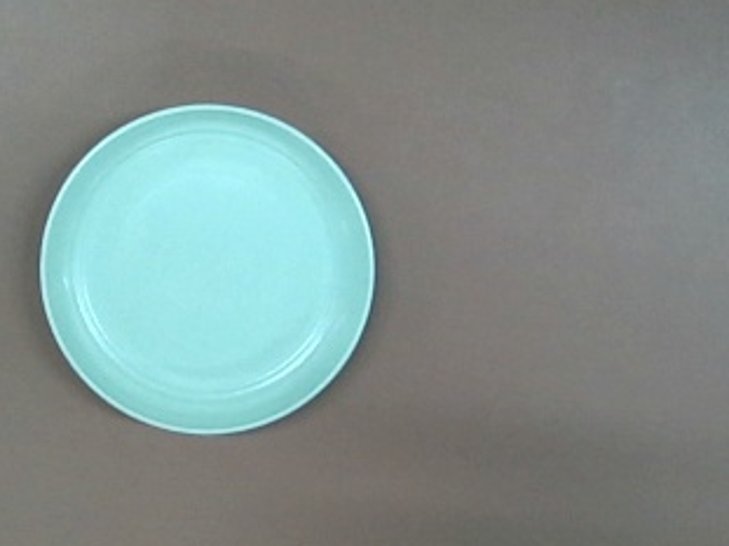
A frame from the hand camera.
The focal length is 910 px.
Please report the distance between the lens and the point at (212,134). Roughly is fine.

The z-distance from the camera to the point at (212,134) is 21 in.

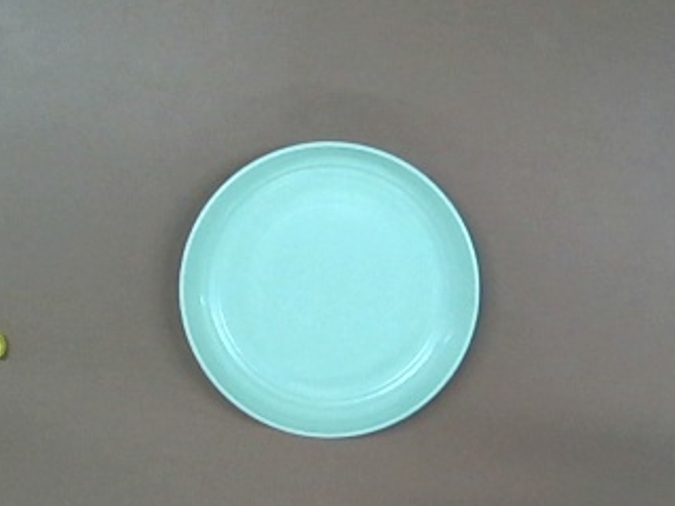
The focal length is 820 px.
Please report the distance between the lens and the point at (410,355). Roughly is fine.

The z-distance from the camera to the point at (410,355) is 22 in.

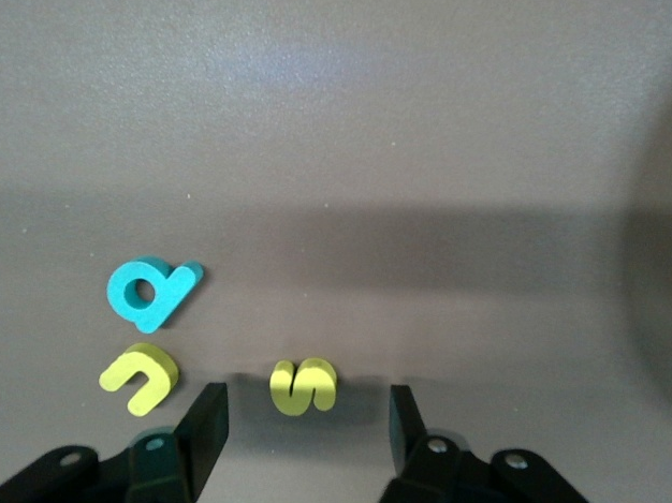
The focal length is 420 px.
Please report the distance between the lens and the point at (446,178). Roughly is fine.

The z-distance from the camera to the point at (446,178) is 6 in.

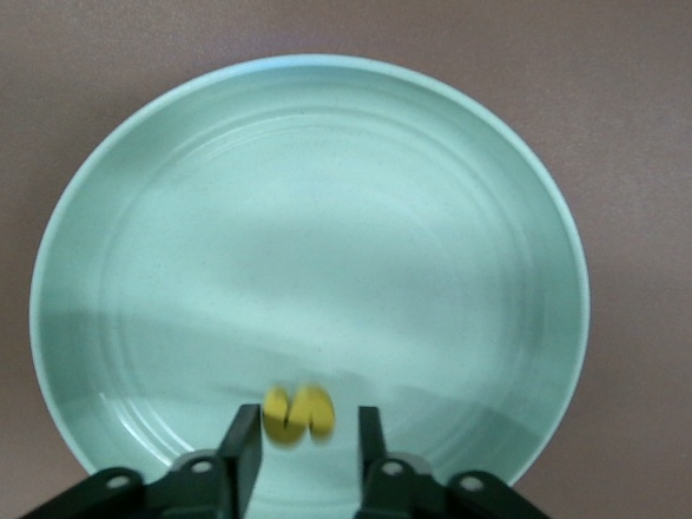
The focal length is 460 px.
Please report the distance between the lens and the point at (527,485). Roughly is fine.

The z-distance from the camera to the point at (527,485) is 8 in.

